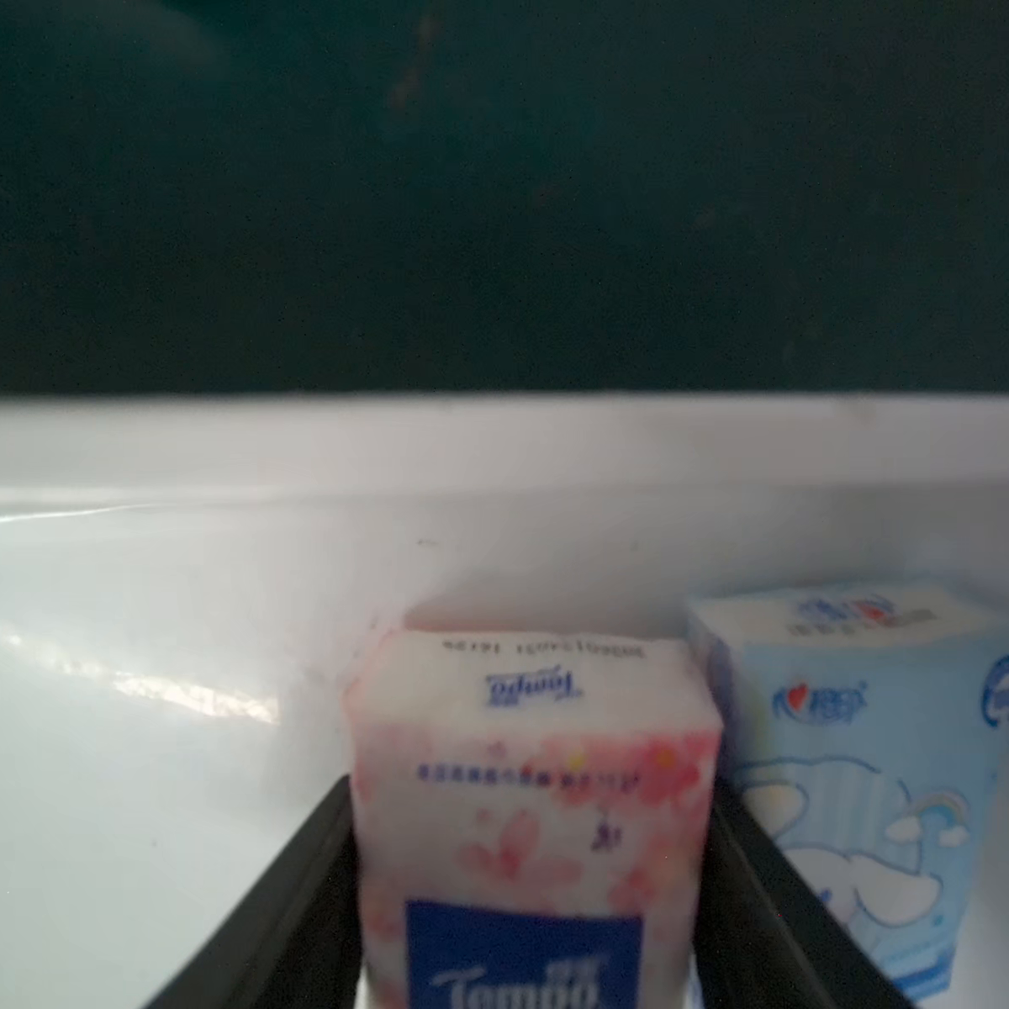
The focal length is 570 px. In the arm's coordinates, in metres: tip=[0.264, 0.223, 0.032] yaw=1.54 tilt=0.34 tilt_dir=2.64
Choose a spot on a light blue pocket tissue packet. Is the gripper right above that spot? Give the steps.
Light blue pocket tissue packet: pixel (866, 681)
Going straight down, the gripper lands at: (535, 825)
Gap right in the image ~ 0.048 m
Gap up in the image ~ 0.027 m
Image right, in the arm's axes = (cos(yaw), sin(yaw)) = (cos(1.54), sin(1.54)) = (0.031, 1.000)
Image up, in the arm's axes = (-sin(yaw), cos(yaw)) = (-1.000, 0.031)
Move = gap right * image right + gap up * image up = 0.048 * (0.031, 1.000) + 0.027 * (-1.000, 0.031) = (-0.026, 0.049) m
New position = tip + move = (0.264, 0.223) + (-0.026, 0.049) = (0.238, 0.272) m
Length of the move = sqrt((-0.026)**2 + 0.049**2) = 0.055 m
Lined up (within 0.02 m)? 0.055 >= 0.02, so no
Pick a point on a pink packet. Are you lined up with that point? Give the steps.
Pink packet: pixel (536, 747)
Going straight down, the gripper lands at: (535, 825)
Gap right in the image ~ -0.004 m
Gap up in the image ~ 0.025 m
Image right, in the arm's axes = (cos(yaw), sin(yaw)) = (cos(1.54), sin(1.54)) = (0.031, 1.000)
Image up, in the arm's axes = (-sin(yaw), cos(yaw)) = (-1.000, 0.031)
Move = gap right * image right + gap up * image up = -0.004 * (0.031, 1.000) + 0.025 * (-1.000, 0.031) = (-0.025, -0.003) m
New position = tip + move = (0.264, 0.223) + (-0.025, -0.003) = (0.239, 0.220) m
Length of the move = sqrt((-0.025)**2 + (-0.003)**2) = 0.025 m
Lined up (within 0.02 m)? 0.025 >= 0.02, so no
